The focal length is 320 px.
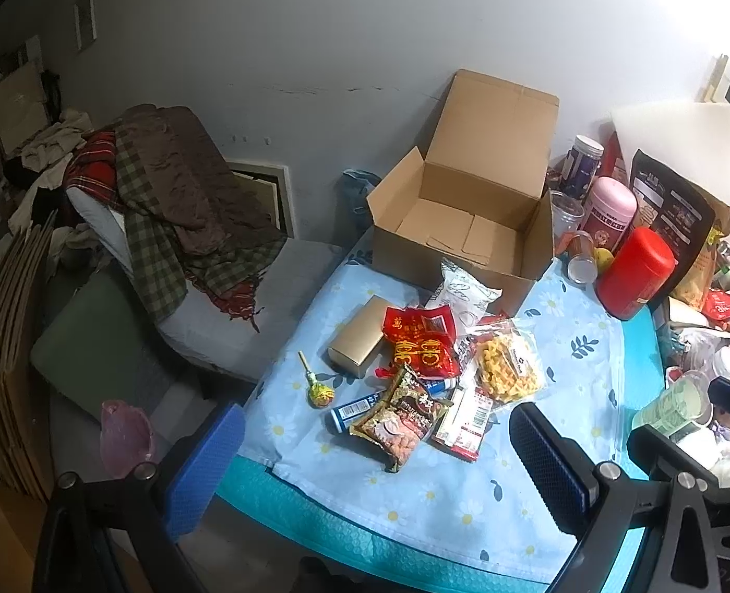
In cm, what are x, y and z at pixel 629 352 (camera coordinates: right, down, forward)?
(43.4, 8.8, 38.9)

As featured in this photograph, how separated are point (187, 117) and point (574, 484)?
1003 mm

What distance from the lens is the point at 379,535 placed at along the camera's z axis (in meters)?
0.25

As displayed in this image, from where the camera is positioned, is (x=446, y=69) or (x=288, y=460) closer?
(x=288, y=460)

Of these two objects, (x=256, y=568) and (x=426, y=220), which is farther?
(x=256, y=568)

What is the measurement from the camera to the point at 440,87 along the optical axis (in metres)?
0.58

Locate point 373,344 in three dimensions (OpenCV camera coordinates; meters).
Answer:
(0.010, 0.055, 0.365)

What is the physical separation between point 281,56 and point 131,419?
1.15 metres

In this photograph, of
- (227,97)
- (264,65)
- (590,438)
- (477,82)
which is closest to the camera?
(590,438)

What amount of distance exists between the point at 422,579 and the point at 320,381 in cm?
25.3

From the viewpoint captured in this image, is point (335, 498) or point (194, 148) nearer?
point (335, 498)

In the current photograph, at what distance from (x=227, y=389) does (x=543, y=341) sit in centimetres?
107.8

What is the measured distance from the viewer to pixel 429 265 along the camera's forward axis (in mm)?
428

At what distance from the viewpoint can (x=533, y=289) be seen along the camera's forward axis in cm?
47.4

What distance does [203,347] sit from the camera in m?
0.71

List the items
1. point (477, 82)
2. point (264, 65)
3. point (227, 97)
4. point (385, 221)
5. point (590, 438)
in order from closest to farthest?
point (590, 438) < point (385, 221) < point (477, 82) < point (264, 65) < point (227, 97)

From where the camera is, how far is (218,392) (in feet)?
3.58

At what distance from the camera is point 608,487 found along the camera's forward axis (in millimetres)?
53

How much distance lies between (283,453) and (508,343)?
11.41 inches

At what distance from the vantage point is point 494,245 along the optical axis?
53.6 centimetres

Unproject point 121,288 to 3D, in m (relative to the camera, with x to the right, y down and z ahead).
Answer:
(-0.700, -0.031, 0.726)

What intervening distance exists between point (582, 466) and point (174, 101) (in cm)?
139.5

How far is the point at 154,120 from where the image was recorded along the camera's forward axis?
59.0cm
